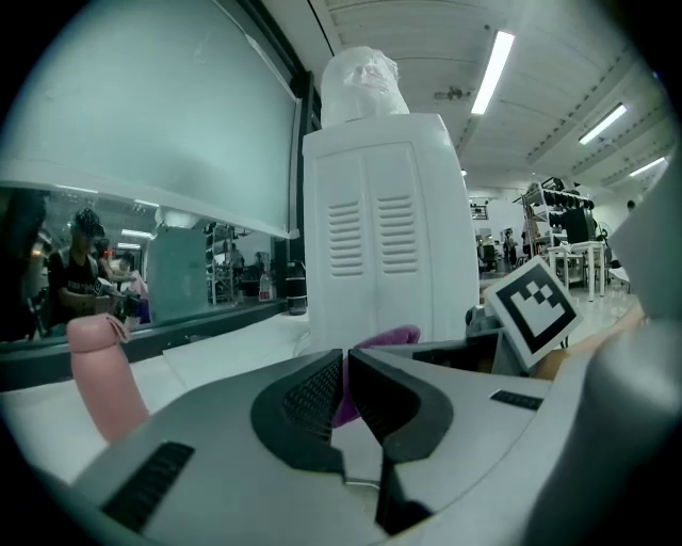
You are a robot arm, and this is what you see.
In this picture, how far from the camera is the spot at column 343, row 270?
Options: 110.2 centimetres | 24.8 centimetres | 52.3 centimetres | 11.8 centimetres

24.8 centimetres

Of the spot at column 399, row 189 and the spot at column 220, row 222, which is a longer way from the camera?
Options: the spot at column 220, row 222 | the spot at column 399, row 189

the spot at column 220, row 222

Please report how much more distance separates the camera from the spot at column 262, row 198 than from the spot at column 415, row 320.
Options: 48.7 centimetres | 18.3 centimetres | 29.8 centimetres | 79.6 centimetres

48.7 centimetres

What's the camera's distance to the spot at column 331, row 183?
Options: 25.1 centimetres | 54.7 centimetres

25.1 centimetres

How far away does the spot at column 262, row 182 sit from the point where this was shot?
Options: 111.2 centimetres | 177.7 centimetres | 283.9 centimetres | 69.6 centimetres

69.6 centimetres

